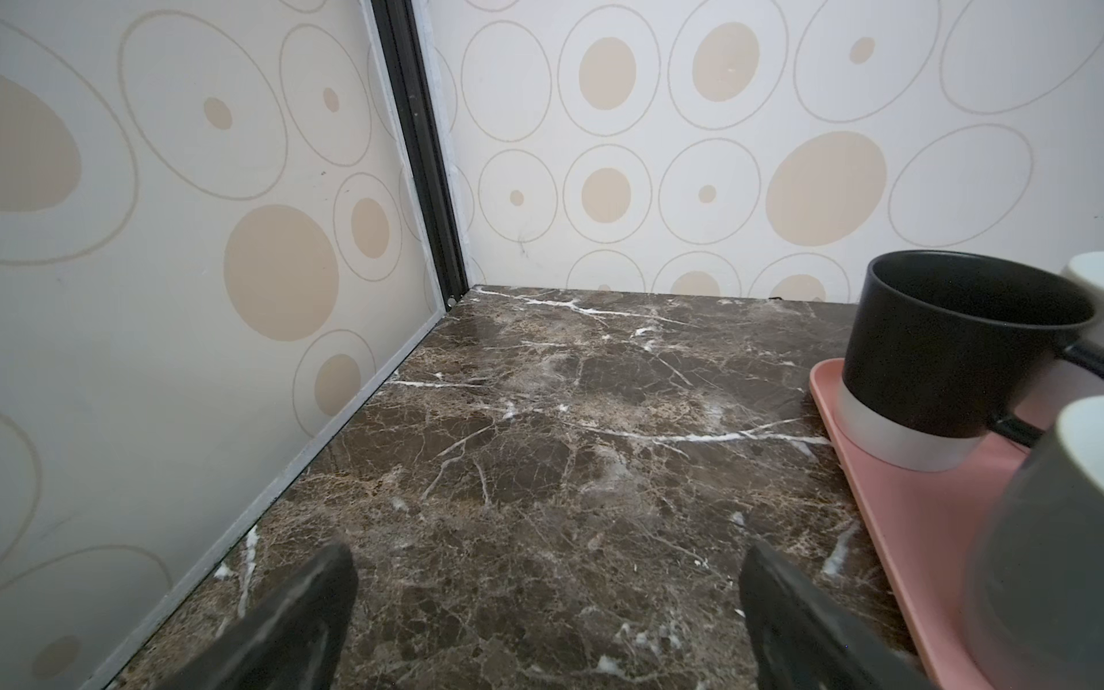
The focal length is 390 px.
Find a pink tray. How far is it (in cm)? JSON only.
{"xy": [922, 511], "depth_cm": 21.4}
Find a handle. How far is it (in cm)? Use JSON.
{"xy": [1002, 425], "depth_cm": 20.2}
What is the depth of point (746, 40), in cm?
35.4
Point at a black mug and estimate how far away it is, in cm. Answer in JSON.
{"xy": [963, 322], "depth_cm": 18.0}
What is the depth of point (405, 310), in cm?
48.0
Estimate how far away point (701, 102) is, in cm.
38.7
